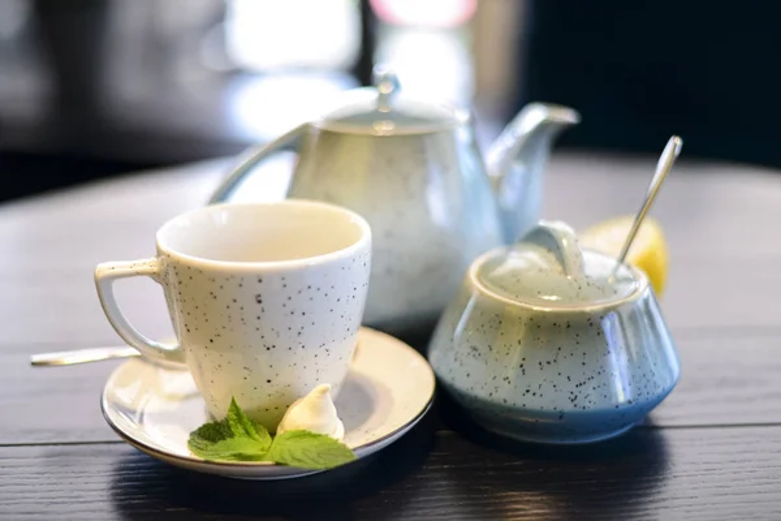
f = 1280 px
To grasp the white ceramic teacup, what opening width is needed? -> ~10.1 centimetres
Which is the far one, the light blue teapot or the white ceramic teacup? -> the light blue teapot
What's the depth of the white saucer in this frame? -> ~61.5 centimetres
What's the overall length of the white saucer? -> ~15.6 centimetres
